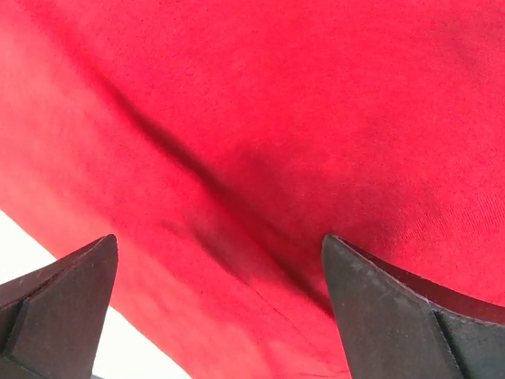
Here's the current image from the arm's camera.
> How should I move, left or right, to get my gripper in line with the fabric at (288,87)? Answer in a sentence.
For the fabric at (288,87), it's right.
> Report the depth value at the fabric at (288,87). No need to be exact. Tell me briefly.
12 centimeters from the camera.
